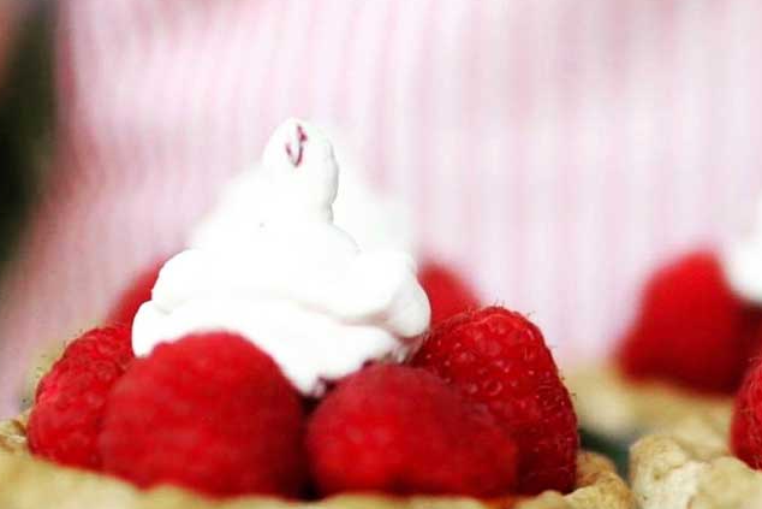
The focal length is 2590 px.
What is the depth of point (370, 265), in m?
0.29
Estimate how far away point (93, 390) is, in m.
0.30
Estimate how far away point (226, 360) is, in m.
0.28
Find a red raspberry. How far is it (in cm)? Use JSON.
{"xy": [408, 438], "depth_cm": 27.9}
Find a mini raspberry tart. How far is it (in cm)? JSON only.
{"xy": [299, 402], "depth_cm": 28.9}
